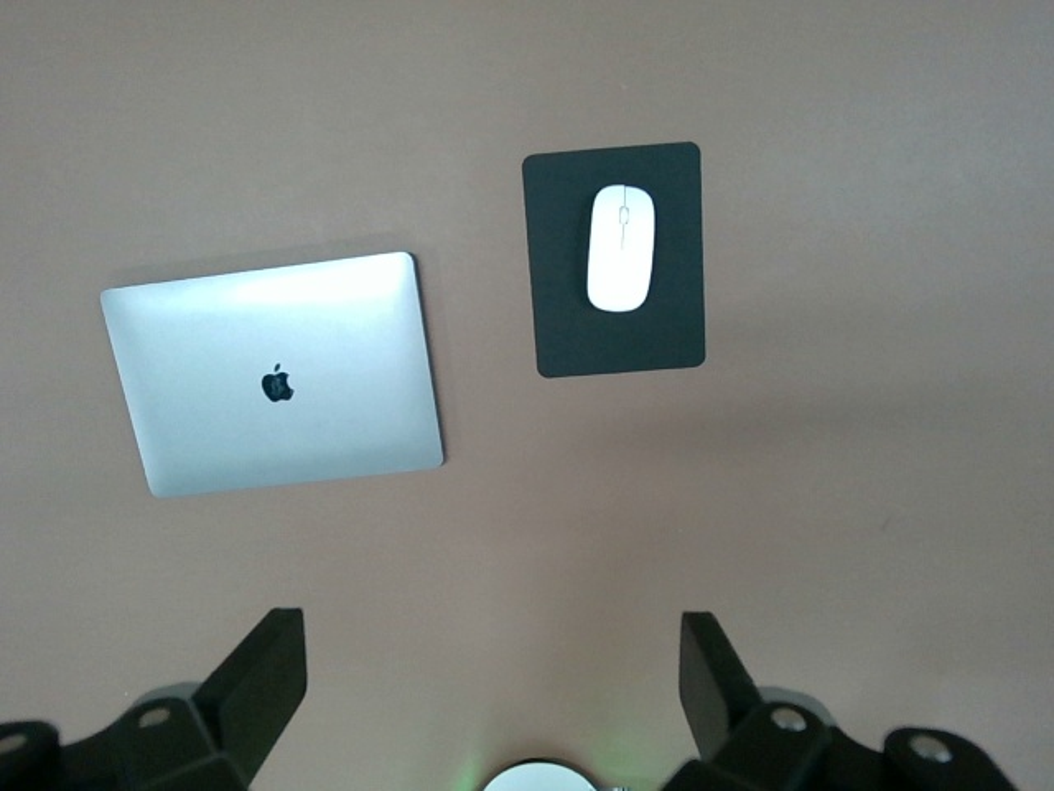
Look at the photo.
Determine the length of the laptop at column 287, row 374.
Answer:
0.309 m.
Verify: width of the laptop at column 287, row 374 > 0.5 m? Reply YES or NO.
Answer:
NO.
Measure the mouse at column 623, row 210 for me, longest side.
Answer:
0.113 m.
how far away is the laptop at column 287, row 374 from the mouse at column 623, row 210
Answer:
0.356 m.
Not the length, the width: how wide is the mouse at column 623, row 210?
Answer:
0.059 m.
Compute the depth of the laptop at column 287, row 374 in camera coordinates.
Answer:
0.623 m.
